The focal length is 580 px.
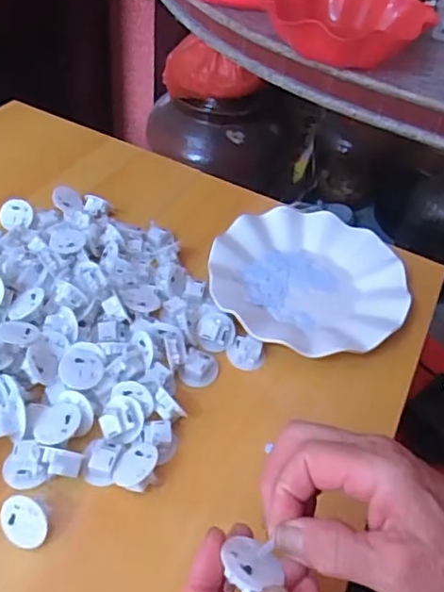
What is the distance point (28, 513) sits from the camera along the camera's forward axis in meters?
0.38

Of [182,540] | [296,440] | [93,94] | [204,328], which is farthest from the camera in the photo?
[93,94]

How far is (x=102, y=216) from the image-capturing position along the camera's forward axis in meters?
0.59

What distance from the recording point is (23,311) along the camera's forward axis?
1.552 feet

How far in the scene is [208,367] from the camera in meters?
0.48

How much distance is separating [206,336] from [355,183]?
3.163 feet

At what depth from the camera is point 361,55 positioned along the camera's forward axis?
2.199ft

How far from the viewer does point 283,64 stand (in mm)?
778

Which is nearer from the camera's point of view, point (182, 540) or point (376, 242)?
point (182, 540)

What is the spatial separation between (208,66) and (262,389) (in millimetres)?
782

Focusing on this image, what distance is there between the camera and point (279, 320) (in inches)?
20.73

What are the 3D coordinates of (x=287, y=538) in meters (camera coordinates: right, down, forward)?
(0.033, 0.118, 0.312)

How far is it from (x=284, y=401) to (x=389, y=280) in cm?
16.4

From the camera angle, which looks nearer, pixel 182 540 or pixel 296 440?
pixel 296 440

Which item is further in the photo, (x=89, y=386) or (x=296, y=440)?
(x=89, y=386)

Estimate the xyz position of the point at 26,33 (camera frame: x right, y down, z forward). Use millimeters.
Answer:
(-427, -572, 1190)

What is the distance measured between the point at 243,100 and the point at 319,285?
0.65m

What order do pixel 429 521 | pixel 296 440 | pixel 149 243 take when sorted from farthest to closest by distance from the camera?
1. pixel 149 243
2. pixel 296 440
3. pixel 429 521

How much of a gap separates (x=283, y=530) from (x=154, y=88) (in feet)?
3.60

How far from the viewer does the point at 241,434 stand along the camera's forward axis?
0.47 m

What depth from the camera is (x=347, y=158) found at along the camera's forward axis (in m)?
1.32

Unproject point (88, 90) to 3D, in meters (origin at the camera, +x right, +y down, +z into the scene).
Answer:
(-0.320, -0.488, 1.321)

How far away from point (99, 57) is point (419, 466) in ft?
3.91
